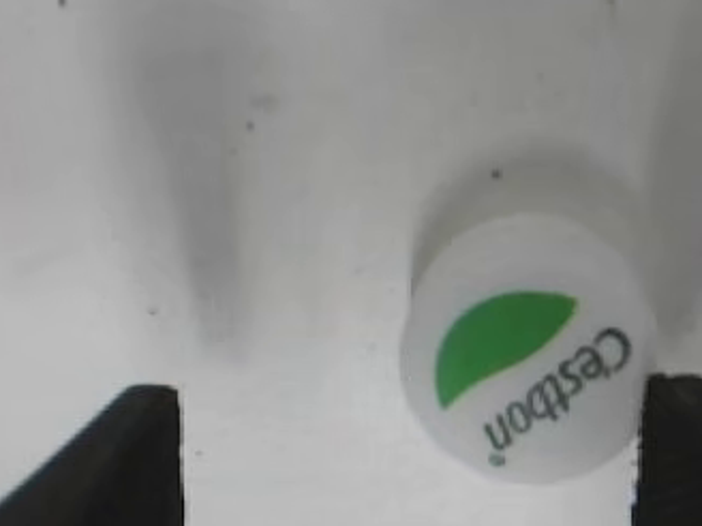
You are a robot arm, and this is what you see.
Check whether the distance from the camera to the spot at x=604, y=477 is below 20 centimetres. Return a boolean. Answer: True
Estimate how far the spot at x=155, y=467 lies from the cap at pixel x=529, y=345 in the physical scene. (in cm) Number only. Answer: 4.2
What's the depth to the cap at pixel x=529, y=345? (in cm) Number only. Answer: 11.6
